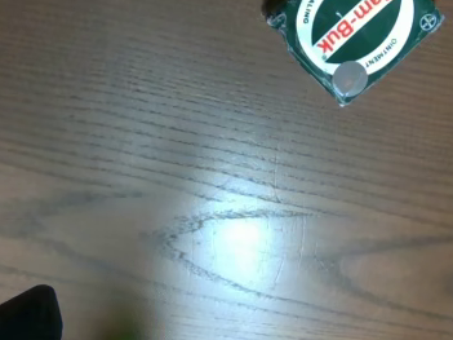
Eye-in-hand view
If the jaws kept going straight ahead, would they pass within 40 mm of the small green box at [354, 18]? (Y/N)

N

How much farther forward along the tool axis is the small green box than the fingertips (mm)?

136

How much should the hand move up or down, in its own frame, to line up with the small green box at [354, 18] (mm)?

up: 46

